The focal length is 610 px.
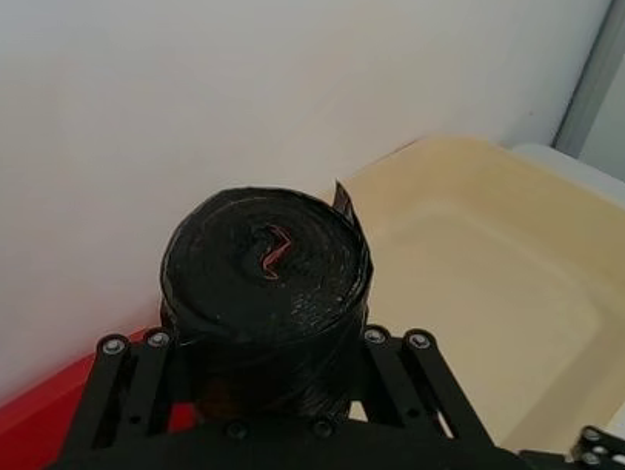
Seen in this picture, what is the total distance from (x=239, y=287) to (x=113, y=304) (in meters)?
0.252

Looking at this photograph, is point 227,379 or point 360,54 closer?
point 227,379

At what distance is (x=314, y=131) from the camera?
0.441 metres

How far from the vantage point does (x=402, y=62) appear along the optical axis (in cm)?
47.9

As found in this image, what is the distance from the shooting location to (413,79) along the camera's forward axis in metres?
0.506

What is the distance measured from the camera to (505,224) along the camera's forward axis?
0.586 metres

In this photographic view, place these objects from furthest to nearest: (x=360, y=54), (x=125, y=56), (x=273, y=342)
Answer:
(x=360, y=54), (x=125, y=56), (x=273, y=342)

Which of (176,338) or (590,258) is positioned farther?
(590,258)

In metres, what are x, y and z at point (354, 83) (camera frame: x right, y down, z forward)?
(0.030, -0.111, 0.448)

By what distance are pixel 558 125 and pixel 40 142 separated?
745 mm

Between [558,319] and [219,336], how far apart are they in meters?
0.445

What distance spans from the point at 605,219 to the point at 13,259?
0.463 metres

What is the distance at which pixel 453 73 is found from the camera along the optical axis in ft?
1.810

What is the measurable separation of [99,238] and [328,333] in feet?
0.760

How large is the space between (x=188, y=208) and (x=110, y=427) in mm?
253

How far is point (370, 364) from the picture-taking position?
0.157 m

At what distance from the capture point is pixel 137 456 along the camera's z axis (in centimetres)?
11.5

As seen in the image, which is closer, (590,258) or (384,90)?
(384,90)

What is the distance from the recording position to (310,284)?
14.6cm

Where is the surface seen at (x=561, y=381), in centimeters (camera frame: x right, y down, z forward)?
(18.4, 10.9, 47.1)

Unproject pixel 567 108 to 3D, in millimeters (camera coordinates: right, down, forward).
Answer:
(341, -171, 843)

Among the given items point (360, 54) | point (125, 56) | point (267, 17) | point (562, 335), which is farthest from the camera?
point (562, 335)

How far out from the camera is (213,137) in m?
0.364
